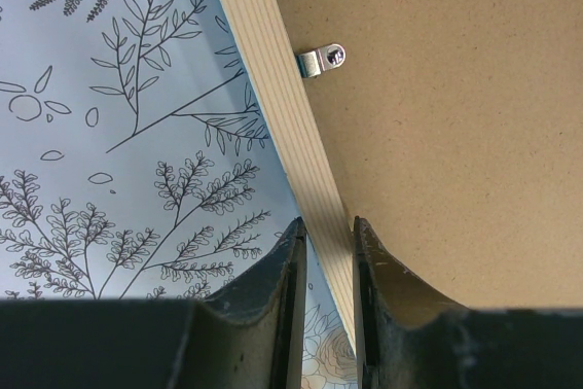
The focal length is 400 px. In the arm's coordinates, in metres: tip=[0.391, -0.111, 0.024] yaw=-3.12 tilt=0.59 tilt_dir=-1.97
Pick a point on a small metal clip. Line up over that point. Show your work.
Small metal clip: at (325, 58)
Going straight down, the gripper lands at: (329, 230)
Offset right in the picture ≈ -0.001 m
Offset up in the picture ≈ 0.061 m
Picture right, in the arm's axes = (cos(yaw), sin(yaw)) = (cos(-3.12), sin(-3.12)) = (-1.000, -0.022)
Picture up, in the arm's axes = (-sin(yaw), cos(yaw)) = (0.022, -1.000)
Move = offset right × picture right + offset up × picture up = -0.001 × (-1.000, -0.022) + 0.061 × (0.022, -1.000) = (0.002, -0.061) m
Target = tip + move = (0.391, -0.111) + (0.002, -0.061) = (0.393, -0.172) m
Length of the move = √(0.002² + (-0.061)²) = 0.061 m
Lined up already (within 0.02 m)? 0.061 ≥ 0.02, so no
